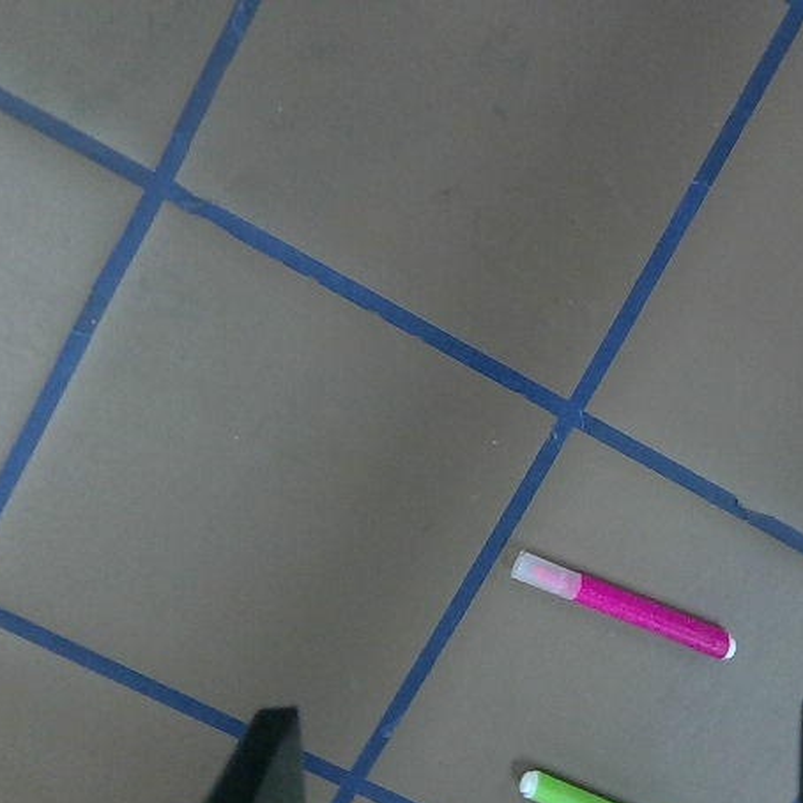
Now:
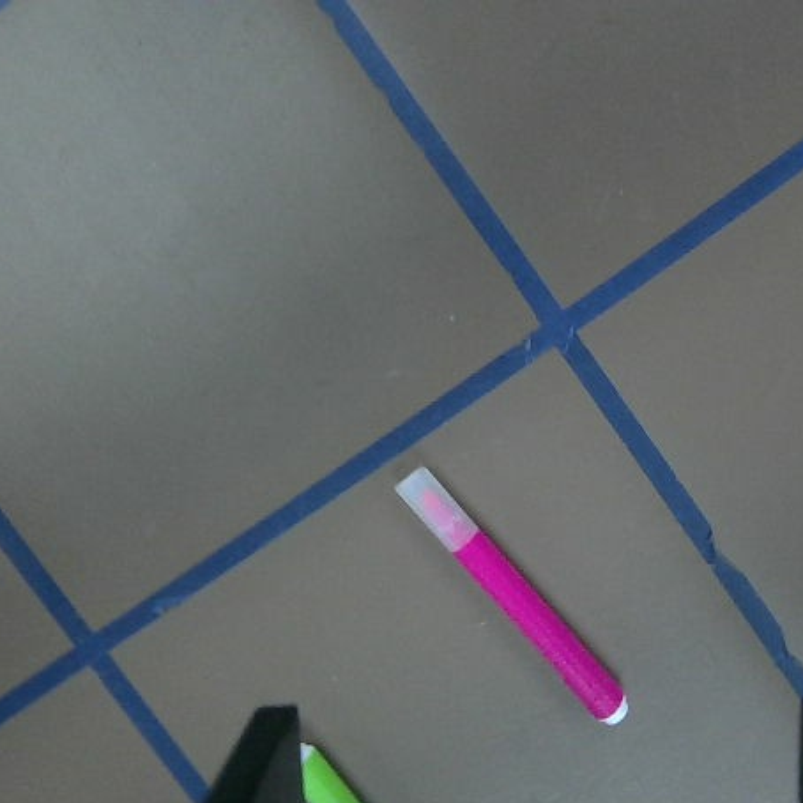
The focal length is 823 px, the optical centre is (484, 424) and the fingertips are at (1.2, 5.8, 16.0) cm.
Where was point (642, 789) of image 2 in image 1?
[769, 687]
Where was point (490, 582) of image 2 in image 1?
[607, 607]
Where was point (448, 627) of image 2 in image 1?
[589, 648]
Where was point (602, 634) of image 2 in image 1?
[695, 601]
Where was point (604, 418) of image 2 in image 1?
[630, 459]
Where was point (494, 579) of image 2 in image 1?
[608, 603]
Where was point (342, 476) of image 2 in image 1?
[470, 584]
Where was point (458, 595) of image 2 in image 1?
[587, 624]
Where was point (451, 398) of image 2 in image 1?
[520, 496]
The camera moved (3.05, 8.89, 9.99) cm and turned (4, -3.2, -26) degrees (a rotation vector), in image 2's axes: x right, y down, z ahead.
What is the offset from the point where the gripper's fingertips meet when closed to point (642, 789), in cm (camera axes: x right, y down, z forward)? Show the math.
Same point in image 1: (769, 687)
Lens distortion: small
Corrected for the turn = (769, 687) rotated by (-4, 3.2, 26) degrees = (664, 870)
Shift in y = 870 - 789 = 81 px
Pixels from centre = 870 - 424 = 446 px
Depth = (focal length · move down - pixels from centre · move ahead) / shift = (823 · 8.89 - 446 · 9.99) / 81 = (7316.47 - 4455.54) / 81 = 2860.93 / 81 = 35.3 cm
Right of the camera = (x - centre x) · depth / focal length = (642 - 484) · 35.3 / 823 = 6.8 cm
Down from the camera = (y - centre y) · depth / focal length = (789 - 424) · 35.3 / 823 = 15.7 cm
Offset = (right, down, depth) - fingertips = (6.8, 15.7, 35.3) - (1.2, 5.8, 16.0) = (5.6, 9.9, 19.3) cm
Between the fingers? no
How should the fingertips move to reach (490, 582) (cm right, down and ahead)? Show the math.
Same point in image 1: (607, 607)
Lens distortion: small
Corrected for the turn = (607, 607) rotated by (-4, 3.2, 26) degrees = (547, 715)
Shift in y = 715 - 582 = 133 px
Pixels from centre = 715 - 424 = 291 px
Depth = (focal length · move down - pixels from centre · move ahead) / shift = (823 · 8.89 - 291 · 9.99) / 133 = (7316.47 - 2907.09) / 133 = 4409.38 / 133 = 33.2 cm
Right of the camera = (x - centre x) · depth / focal length = (490 - 484) · 33.2 / 823 = 0.2 cm
Down from the camera = (y - centre y) · depth / focal length = (582 - 424) · 33.2 / 823 = 6.4 cm
Offset = (right, down, depth) - fingertips = (0.2, 6.4, 33.2) - (1.2, 5.8, 16.0) = (-1.0, 0.6, 17.2) cm
Between the fingers? no
